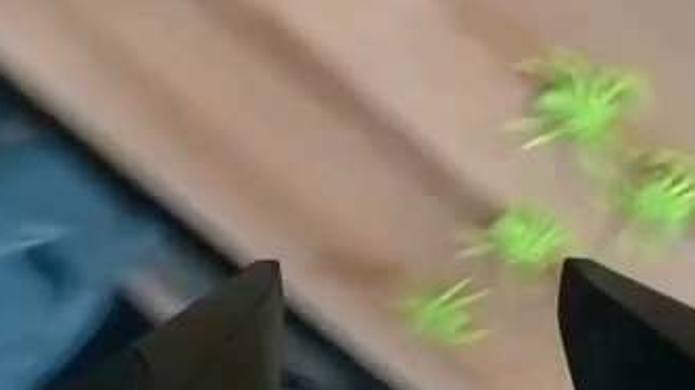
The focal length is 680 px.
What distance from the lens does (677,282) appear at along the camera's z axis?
0.579 feet

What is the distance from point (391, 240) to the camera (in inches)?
8.36

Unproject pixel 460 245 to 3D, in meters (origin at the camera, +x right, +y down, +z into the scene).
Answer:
(0.034, 0.015, 0.201)

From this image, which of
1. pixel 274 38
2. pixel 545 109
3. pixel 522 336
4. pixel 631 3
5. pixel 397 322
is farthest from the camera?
pixel 397 322

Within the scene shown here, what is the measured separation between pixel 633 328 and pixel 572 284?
0.02 m

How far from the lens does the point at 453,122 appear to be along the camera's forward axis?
0.574ft

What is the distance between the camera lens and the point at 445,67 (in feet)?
0.55

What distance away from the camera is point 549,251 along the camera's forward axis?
18.8cm

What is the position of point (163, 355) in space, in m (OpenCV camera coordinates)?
(-0.019, 0.017, 0.073)

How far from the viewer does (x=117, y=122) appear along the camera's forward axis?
0.23 m

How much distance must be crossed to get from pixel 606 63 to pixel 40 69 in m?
0.18

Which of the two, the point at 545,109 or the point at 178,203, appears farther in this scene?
the point at 178,203

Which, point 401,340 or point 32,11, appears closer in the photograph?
point 32,11

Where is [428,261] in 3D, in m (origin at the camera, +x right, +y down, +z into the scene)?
(0.026, 0.021, 0.211)

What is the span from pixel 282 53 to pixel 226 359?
0.12 meters

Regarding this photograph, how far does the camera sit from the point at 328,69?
182 millimetres

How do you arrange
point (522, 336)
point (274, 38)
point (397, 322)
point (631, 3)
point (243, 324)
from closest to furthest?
point (243, 324), point (631, 3), point (274, 38), point (522, 336), point (397, 322)

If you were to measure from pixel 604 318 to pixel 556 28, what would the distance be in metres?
0.08

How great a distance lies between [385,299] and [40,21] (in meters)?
0.14

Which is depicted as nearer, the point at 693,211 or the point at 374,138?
the point at 693,211

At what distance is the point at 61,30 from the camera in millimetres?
216

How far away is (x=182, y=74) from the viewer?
206 mm

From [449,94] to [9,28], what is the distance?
0.500ft
